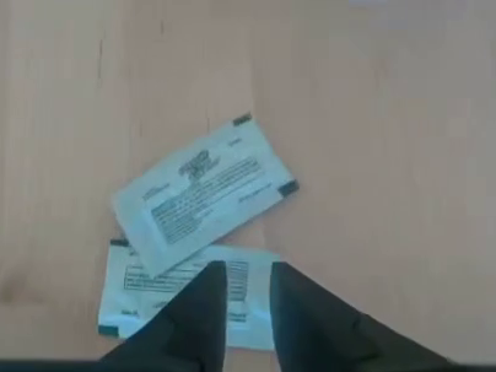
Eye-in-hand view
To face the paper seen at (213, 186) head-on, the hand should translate 1.0 centimetres left and 1.6 centimetres up.
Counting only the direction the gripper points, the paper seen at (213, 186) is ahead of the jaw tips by 4.5 centimetres.
